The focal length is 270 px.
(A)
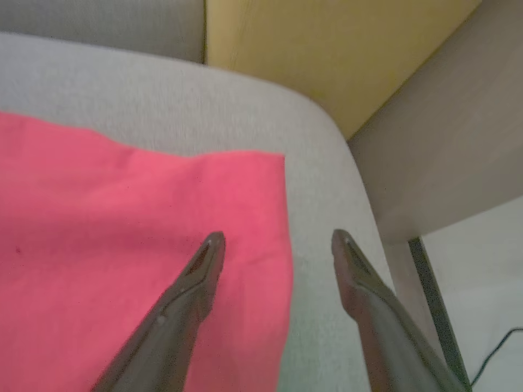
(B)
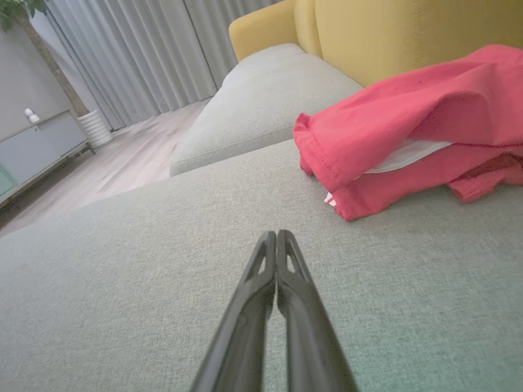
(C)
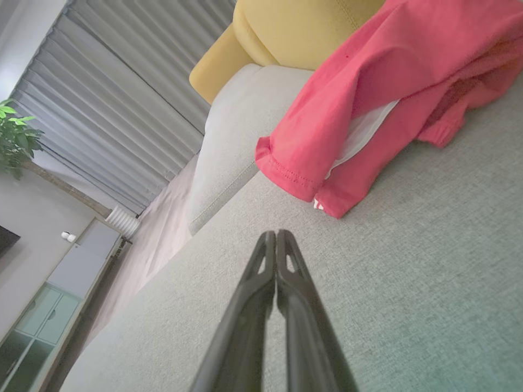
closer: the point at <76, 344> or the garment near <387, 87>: the garment near <387, 87>
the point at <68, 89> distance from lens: 3426 millimetres
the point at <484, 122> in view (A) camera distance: 352 millimetres
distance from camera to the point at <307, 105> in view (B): 658 millimetres
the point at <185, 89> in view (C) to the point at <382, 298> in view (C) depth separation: 3435 millimetres
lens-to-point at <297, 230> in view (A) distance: 229 millimetres
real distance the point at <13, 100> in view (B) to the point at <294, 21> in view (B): 2734 millimetres
